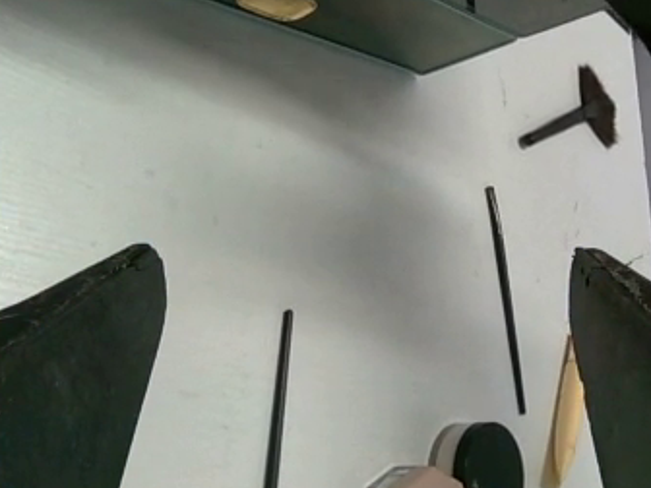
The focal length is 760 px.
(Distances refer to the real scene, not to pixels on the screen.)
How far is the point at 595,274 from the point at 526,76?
53.7 cm

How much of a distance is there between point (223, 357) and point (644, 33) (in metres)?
0.253

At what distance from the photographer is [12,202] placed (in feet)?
1.012

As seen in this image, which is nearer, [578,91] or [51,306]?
[51,306]

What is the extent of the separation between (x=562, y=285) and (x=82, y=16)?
42.6 cm

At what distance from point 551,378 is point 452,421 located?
129mm

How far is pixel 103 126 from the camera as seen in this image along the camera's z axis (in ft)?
1.118

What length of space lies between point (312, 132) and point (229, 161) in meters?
0.066

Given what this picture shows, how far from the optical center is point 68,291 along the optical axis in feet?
0.389

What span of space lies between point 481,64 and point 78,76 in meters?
0.340

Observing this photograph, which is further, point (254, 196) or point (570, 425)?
point (570, 425)

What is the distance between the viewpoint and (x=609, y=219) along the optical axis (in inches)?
27.34

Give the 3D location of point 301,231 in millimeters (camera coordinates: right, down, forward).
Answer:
(-12, -7, 415)

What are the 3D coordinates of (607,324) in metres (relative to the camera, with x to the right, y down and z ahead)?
(0.046, 0.013, 0.121)

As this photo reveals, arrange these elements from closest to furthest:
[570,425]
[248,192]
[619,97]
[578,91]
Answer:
[248,192] → [570,425] → [578,91] → [619,97]

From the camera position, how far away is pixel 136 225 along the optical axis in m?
0.345

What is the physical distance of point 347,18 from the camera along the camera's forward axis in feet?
1.359

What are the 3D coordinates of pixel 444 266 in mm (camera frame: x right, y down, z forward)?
(79, 14, 499)

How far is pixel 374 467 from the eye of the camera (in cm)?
42.4

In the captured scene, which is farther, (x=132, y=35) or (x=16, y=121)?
(x=132, y=35)

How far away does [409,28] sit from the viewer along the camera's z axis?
427 mm

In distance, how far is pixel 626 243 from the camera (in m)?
0.715

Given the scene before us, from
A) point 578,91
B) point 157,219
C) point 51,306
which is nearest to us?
point 51,306
